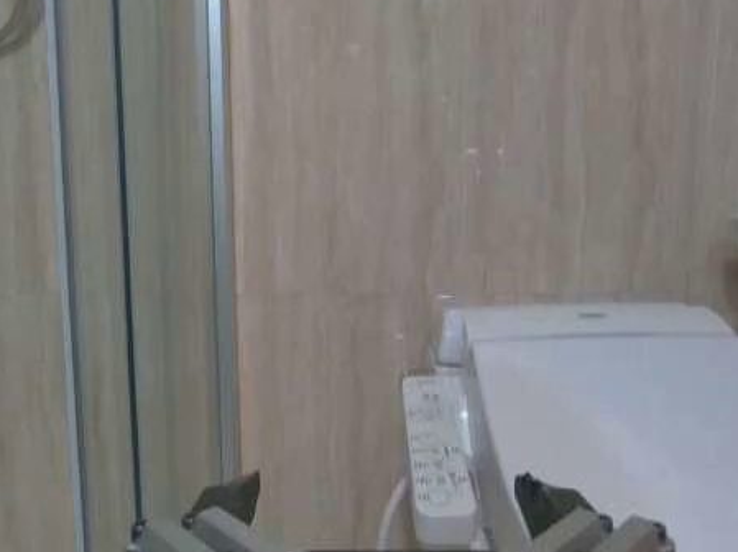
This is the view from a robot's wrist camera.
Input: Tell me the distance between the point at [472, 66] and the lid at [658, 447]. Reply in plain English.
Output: The distance is about 64.8 cm.
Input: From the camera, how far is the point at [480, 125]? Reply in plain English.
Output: Its depth is about 102.5 cm.
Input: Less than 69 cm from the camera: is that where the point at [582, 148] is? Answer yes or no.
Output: no
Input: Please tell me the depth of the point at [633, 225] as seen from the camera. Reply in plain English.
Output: Somewhere near 103.6 cm.
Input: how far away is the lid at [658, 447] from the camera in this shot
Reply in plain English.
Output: It's about 55.1 cm away.
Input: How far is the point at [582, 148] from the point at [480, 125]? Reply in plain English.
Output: ~19.9 cm
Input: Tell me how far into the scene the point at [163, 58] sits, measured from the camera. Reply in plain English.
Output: Somewhere near 85.0 cm.
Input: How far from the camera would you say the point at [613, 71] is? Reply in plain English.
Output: The depth is 102.9 cm.
